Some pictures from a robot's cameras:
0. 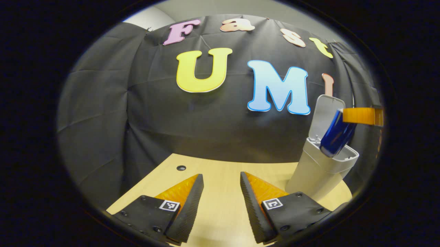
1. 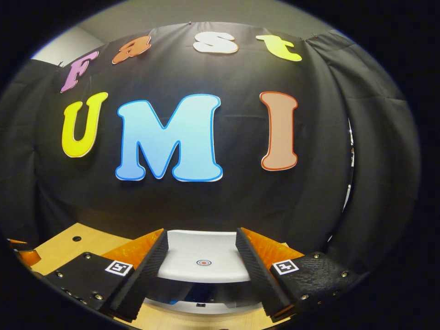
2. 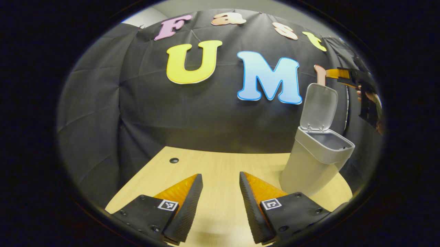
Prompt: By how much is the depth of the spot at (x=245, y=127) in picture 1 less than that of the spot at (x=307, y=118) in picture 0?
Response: 6.7 centimeters

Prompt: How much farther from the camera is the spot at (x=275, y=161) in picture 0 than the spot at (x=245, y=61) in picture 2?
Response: 15.5 centimeters

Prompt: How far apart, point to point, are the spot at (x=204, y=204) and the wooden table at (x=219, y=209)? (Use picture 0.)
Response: 6.9 centimeters

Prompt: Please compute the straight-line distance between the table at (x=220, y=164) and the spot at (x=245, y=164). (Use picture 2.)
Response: 14.8 centimeters

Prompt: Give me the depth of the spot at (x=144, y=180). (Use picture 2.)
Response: 39.9 centimeters

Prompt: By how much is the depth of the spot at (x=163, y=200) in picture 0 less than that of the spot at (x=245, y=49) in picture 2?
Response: 40.2 centimeters

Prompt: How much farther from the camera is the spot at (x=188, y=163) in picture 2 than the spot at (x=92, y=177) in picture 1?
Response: 18.9 centimeters

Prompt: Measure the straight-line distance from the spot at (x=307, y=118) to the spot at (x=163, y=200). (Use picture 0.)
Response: 73.9 centimeters

